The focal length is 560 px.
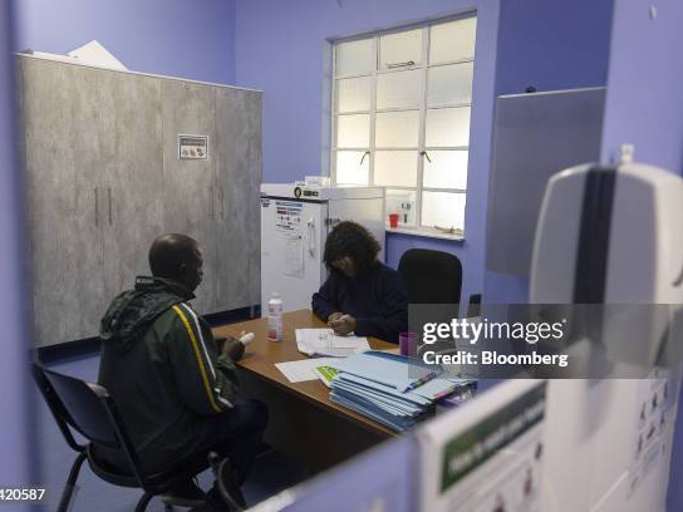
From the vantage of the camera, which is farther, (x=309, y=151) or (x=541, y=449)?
(x=309, y=151)

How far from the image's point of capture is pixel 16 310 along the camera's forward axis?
94cm

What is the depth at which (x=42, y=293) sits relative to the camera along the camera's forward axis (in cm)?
385

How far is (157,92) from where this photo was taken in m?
4.27

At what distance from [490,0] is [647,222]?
332 centimetres

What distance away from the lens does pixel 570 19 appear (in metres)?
0.93

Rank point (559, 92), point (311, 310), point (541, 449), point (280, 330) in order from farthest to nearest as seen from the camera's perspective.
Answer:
point (311, 310)
point (280, 330)
point (559, 92)
point (541, 449)

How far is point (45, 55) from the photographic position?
12.2 ft

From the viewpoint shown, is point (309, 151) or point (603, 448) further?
point (309, 151)

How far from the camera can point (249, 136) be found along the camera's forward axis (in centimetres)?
495

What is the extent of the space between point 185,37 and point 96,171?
176cm

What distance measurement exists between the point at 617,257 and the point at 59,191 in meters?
3.92

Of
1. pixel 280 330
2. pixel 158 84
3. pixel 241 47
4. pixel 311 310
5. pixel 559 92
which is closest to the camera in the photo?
pixel 559 92

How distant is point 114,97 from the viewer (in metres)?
4.04

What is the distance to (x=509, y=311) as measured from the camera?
1.02 m

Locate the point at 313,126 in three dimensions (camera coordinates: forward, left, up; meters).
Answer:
(4.85, 0.25, 1.13)

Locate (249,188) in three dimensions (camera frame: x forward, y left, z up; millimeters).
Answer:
(4996, 828, 603)

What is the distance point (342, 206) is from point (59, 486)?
8.20 feet

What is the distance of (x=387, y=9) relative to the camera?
415 cm

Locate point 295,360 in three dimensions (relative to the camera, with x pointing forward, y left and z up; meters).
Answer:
(2.11, 0.17, -0.40)

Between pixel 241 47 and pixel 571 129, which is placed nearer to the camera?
pixel 571 129

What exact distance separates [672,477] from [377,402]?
75 centimetres

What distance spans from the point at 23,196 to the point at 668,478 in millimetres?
1481
